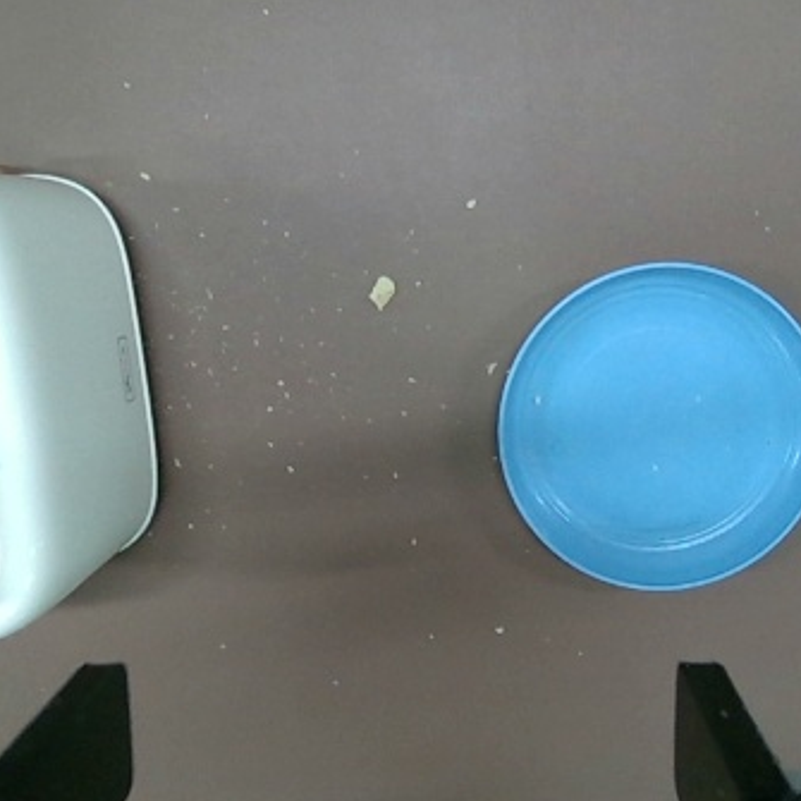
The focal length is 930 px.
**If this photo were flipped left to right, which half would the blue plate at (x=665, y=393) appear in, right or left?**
left

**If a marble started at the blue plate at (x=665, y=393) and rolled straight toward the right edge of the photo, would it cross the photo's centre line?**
no

